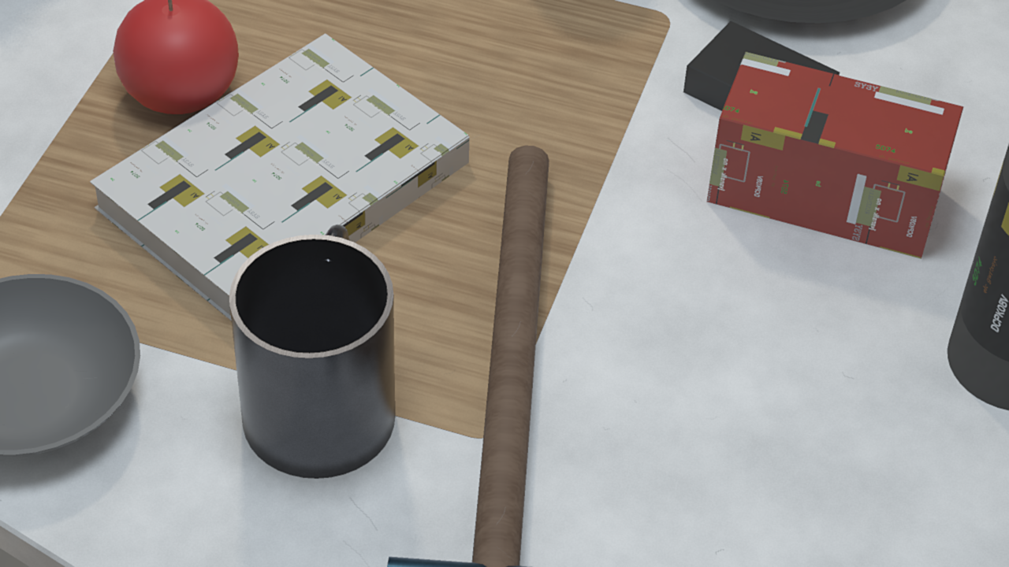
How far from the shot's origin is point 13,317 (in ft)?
3.82

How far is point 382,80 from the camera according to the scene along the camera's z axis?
1288 millimetres

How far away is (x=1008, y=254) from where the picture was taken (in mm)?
1083

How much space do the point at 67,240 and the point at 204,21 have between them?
0.522 feet

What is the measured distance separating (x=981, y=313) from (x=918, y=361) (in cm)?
6.7

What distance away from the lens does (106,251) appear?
1217mm

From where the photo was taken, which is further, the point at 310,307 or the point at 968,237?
the point at 968,237

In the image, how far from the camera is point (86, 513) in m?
1.09

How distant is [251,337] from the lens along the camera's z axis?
3.419 ft

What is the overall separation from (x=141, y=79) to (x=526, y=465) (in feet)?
1.17

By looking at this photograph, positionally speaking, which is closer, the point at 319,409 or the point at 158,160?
the point at 319,409

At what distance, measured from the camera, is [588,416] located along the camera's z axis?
114.7cm

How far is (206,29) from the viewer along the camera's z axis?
1253 mm

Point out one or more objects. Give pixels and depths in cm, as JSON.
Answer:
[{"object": "book", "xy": [280, 167], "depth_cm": 123.5}]

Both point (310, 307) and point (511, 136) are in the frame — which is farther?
point (511, 136)

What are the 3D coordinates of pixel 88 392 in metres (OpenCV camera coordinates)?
(-0.232, 0.061, 1.141)

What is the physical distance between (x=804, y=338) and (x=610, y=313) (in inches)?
4.47

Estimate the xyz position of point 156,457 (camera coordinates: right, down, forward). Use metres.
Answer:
(-0.190, 0.095, 1.119)
